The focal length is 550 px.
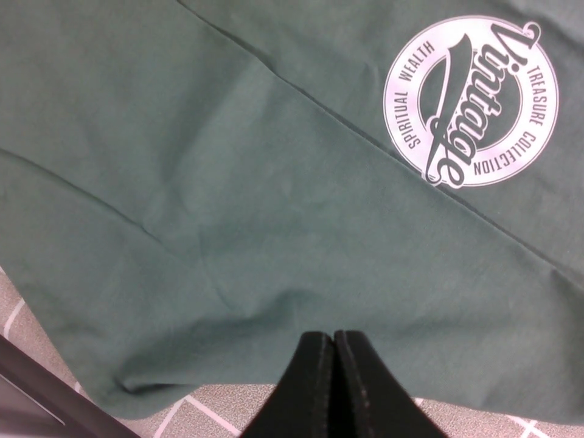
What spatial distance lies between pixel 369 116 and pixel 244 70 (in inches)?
2.59

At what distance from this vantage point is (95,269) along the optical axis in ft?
0.92

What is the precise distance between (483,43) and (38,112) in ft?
0.73

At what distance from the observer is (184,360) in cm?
26.8

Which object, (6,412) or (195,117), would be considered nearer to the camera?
(195,117)

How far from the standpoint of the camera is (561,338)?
0.798 feet

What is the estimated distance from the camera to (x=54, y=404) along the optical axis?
43.2cm

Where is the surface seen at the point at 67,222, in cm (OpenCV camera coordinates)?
(-11.3, 0.2, 28.5)

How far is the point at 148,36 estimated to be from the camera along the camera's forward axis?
284mm

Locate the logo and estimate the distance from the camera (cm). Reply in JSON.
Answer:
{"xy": [471, 100], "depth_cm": 26.0}

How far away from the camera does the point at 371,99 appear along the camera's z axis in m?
0.27

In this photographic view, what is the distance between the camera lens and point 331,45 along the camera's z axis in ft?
0.89

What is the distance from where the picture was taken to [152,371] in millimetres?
269

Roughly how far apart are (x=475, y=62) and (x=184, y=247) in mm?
165

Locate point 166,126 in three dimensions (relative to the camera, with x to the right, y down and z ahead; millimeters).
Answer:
(-62, -46, 277)

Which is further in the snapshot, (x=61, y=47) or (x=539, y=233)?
(x=61, y=47)

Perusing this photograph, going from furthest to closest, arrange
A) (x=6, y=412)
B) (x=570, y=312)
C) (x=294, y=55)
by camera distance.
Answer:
(x=6, y=412)
(x=294, y=55)
(x=570, y=312)
